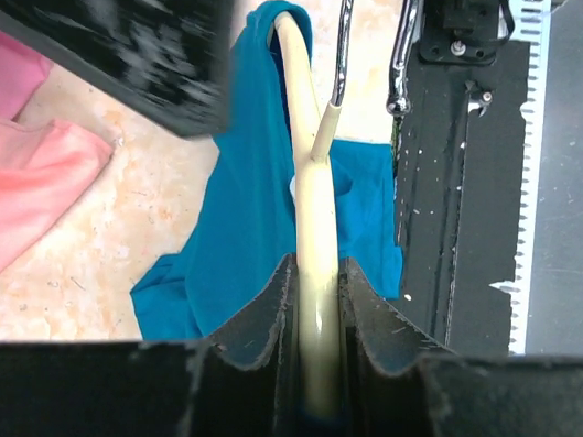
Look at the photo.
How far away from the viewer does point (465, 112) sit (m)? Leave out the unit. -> 0.388
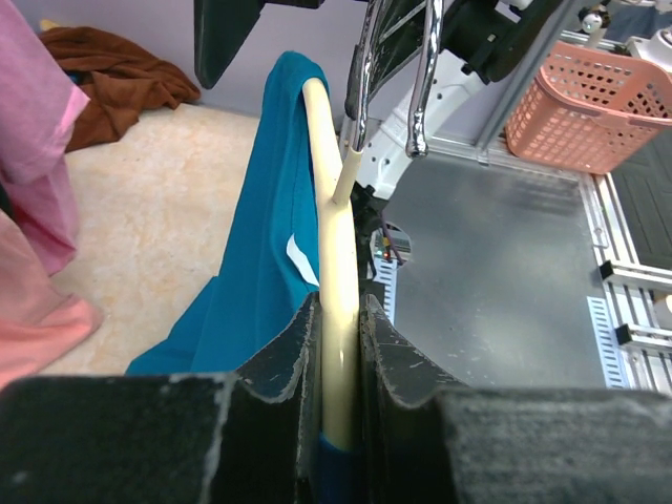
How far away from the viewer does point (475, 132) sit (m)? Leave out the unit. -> 0.850
